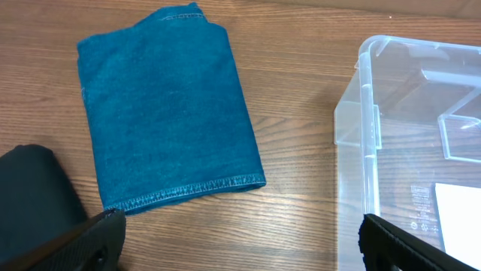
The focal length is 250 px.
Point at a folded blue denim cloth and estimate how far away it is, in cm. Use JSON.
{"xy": [169, 113], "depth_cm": 33.4}
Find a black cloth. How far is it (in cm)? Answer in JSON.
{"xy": [31, 199], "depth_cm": 30.7}
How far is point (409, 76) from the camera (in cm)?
32.6
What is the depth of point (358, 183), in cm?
28.0
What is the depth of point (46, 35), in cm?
45.3
